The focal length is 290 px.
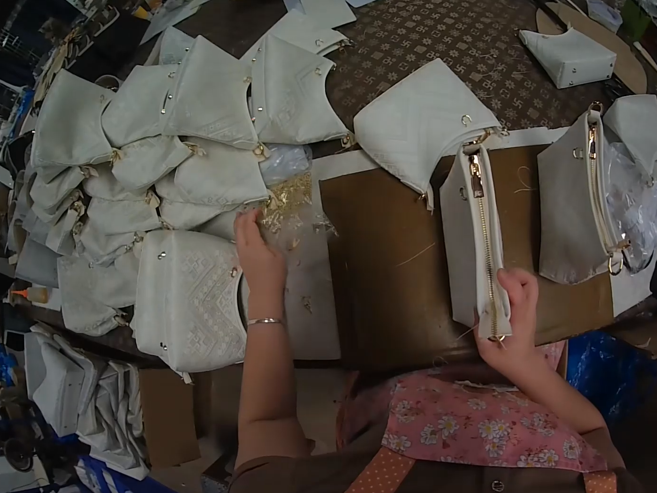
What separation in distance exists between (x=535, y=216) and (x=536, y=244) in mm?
44

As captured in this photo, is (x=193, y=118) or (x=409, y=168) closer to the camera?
(x=193, y=118)

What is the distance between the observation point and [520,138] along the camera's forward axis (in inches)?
15.61

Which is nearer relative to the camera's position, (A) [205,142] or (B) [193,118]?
(B) [193,118]

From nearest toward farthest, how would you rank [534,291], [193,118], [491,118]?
1. [534,291]
2. [193,118]
3. [491,118]

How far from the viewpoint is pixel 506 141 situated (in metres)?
0.41

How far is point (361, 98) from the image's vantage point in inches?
19.73

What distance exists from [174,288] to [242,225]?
14.0cm

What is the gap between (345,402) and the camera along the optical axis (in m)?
0.45

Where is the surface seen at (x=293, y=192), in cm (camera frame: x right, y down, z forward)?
(-6.0, -9.2, 48.8)

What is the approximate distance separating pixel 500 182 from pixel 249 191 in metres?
0.41

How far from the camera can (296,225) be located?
1.576 feet

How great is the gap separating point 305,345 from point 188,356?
182 mm

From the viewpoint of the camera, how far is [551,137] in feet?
1.21

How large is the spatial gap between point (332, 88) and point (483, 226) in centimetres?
41.7

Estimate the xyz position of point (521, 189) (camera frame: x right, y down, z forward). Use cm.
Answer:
(30.5, -9.0, 38.3)

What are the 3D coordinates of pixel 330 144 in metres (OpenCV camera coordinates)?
(0.004, -0.182, 0.501)

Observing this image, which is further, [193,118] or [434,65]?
[434,65]

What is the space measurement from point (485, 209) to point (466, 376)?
23.8 cm

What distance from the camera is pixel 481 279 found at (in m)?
0.27

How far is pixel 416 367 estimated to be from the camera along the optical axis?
394 mm

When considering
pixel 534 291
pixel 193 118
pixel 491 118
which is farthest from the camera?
pixel 491 118

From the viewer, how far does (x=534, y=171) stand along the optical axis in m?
0.37
